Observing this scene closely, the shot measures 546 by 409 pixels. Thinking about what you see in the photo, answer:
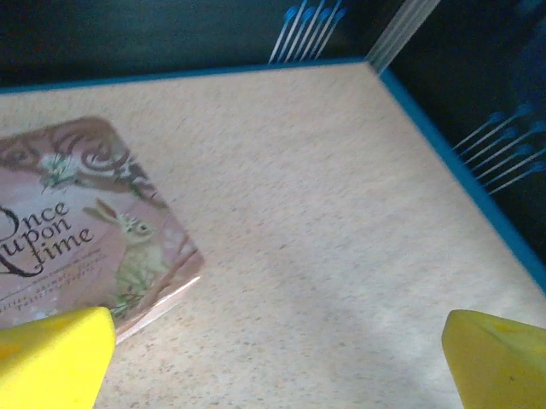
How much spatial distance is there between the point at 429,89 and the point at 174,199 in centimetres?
57.3

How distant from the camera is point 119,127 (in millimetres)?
401

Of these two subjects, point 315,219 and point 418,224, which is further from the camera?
point 418,224

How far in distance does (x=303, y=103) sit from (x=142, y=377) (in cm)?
44.6

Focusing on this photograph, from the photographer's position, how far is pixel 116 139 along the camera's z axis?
0.970ft

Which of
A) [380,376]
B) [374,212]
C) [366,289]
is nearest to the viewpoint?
[380,376]

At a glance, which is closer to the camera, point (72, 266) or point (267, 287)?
point (72, 266)

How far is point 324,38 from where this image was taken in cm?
60.3

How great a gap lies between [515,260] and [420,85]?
0.383m

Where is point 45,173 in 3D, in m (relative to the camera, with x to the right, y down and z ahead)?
(-0.178, -0.024, 0.258)

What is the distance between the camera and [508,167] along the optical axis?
599mm

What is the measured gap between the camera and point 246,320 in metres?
0.346

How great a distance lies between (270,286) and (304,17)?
0.431 m

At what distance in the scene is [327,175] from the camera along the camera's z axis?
491 millimetres

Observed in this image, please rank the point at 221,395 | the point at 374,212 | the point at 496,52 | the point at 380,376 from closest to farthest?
the point at 221,395, the point at 380,376, the point at 374,212, the point at 496,52

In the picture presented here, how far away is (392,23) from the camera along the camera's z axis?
0.659m

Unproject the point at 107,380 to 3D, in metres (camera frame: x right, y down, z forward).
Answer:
(-0.141, 0.150, 0.278)

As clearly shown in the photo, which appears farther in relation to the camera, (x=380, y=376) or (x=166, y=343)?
(x=380, y=376)

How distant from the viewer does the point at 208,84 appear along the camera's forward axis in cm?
49.2

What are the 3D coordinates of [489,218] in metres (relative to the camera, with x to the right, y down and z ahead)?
(0.394, 0.026, 0.599)

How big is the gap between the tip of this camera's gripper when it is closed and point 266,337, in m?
0.273

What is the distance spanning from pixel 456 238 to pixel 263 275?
13.61 inches

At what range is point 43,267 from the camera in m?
0.226

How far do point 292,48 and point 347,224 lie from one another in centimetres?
33.3

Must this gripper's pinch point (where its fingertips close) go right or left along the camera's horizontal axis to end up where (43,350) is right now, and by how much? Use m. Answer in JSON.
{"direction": "left", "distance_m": 0.048}

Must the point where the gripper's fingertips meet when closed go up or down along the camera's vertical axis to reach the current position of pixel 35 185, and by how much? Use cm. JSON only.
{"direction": "up", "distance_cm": 4.9}

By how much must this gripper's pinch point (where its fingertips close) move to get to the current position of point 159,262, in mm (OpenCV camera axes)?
(-90, 11, 164)
